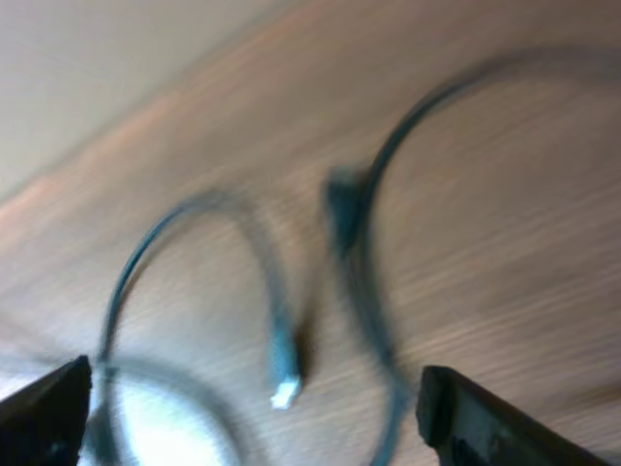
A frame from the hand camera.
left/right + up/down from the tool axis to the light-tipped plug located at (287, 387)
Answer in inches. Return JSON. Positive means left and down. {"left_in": -0.5, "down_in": 3.3}
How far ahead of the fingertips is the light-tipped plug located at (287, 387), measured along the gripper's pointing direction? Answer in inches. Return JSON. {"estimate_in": 3.3}
